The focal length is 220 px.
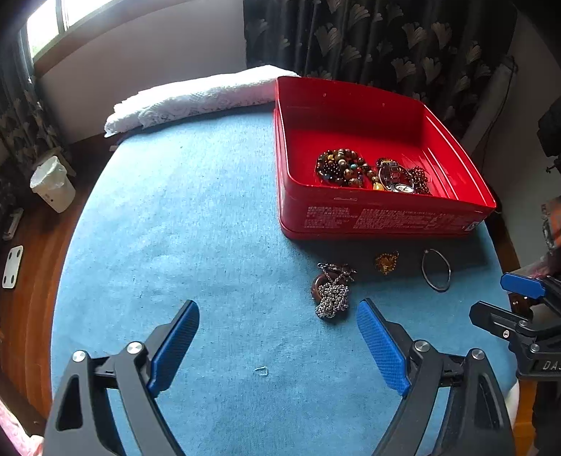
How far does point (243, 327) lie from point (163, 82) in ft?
3.536

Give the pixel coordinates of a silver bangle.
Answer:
(437,270)

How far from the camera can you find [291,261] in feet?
0.602

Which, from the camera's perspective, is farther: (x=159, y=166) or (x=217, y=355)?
(x=159, y=166)

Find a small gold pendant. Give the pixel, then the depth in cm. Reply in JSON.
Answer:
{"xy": [386, 262], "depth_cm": 18.0}

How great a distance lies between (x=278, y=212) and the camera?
0.687ft

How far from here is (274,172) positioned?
239mm

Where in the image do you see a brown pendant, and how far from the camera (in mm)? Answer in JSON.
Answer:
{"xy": [314, 288], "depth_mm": 166}

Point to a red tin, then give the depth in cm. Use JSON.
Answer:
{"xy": [386, 218], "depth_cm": 16.9}

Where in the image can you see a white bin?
[52, 186]

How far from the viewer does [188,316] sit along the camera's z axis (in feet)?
0.305

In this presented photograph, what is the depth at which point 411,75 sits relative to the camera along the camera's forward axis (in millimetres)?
680

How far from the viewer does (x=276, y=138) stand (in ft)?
0.830

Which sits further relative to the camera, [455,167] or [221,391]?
[455,167]

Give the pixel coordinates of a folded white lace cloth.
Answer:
[206, 96]

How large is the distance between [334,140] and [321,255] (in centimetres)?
17.9

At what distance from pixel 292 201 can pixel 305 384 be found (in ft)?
0.438

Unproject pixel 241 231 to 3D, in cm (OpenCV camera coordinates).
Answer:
(-3.5, 0.3, 19.6)

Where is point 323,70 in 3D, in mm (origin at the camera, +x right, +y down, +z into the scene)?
(167, -613, 686)

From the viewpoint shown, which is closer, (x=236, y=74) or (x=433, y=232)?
(x=433, y=232)

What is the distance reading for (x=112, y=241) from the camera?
0.595 ft

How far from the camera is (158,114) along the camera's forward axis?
0.910 feet

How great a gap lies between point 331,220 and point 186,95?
296mm
